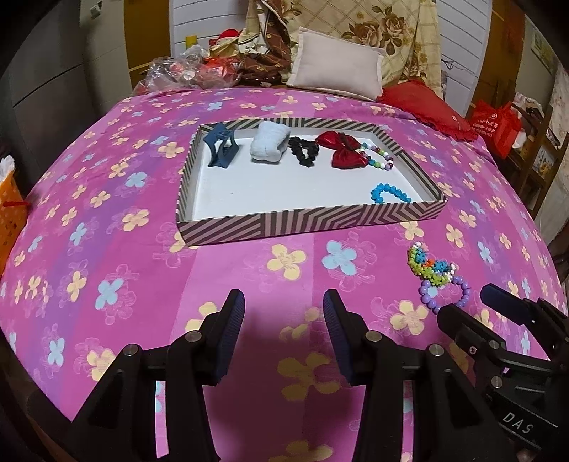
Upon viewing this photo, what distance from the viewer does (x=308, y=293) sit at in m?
0.19

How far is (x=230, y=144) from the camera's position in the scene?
1.045ft

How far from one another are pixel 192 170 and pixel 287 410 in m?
0.28

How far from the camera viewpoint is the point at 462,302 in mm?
177

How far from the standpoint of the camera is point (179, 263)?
19.6cm

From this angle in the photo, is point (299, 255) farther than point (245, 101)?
No

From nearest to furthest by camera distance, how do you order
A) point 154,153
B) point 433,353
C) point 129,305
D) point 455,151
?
1. point 433,353
2. point 129,305
3. point 154,153
4. point 455,151

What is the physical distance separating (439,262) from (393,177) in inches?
6.32

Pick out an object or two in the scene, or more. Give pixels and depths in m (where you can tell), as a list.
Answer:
- shallow striped tray [306,222]: 0.209 m
- pink flowered bedspread [107,231]: 0.212 m
- white scrunchie [269,142]: 0.275 m
- red bow [343,149]: 0.312 m
- blue bead bracelet [389,194]
- black scrunchie [303,151]

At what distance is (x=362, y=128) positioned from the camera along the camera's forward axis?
1.199 ft

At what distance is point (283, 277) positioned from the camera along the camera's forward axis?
195 millimetres

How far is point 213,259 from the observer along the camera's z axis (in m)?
0.20

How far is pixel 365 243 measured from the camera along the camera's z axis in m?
0.22

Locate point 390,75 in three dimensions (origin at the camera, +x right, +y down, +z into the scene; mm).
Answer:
(494, -763, 719)

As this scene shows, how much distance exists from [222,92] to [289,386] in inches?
28.90

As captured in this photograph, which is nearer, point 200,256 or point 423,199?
point 200,256

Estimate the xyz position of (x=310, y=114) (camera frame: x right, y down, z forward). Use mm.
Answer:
(53, -261, 408)

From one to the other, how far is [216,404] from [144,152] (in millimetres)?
402
